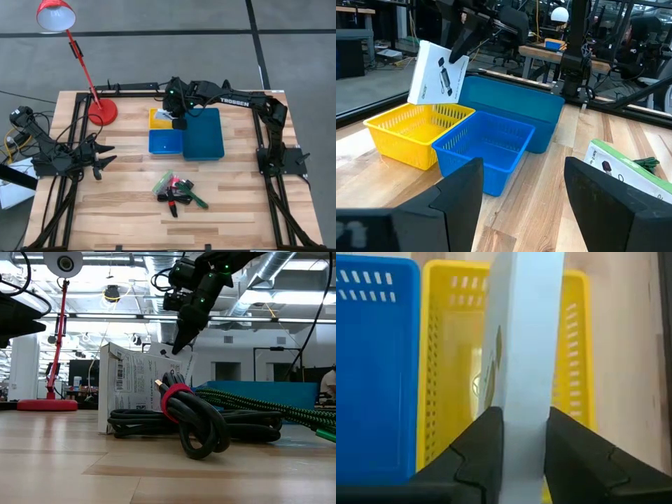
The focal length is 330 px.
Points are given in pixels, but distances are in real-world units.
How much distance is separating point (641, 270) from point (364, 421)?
0.899 feet

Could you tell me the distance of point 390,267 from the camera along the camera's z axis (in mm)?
199

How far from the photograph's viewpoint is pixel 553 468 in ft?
0.298

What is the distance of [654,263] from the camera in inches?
12.11

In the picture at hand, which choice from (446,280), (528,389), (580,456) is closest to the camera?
(580,456)

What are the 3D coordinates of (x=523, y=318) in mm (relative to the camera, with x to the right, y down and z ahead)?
(5, -17, 91)

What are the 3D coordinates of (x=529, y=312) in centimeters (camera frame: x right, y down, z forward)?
(0.7, -1.8, 9.1)

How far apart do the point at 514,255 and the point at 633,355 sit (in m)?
0.233

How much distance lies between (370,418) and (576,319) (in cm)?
16.6

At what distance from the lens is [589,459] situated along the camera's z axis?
0.071 meters

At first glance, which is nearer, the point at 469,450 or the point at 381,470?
the point at 469,450

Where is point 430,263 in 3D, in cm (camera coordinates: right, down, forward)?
(-4.6, -7.2, 20.1)

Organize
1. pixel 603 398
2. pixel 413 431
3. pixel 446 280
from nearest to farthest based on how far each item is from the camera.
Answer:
pixel 413 431 → pixel 446 280 → pixel 603 398

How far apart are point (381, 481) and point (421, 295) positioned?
5.20 inches

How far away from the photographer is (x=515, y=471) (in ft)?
0.318

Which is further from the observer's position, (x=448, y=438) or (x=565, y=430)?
(x=448, y=438)

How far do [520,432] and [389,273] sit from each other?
0.522ft

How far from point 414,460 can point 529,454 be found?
4.44 inches

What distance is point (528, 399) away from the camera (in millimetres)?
95

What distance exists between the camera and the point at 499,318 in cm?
10.7

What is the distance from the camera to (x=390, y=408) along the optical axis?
0.790 feet

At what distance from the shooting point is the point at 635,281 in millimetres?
301
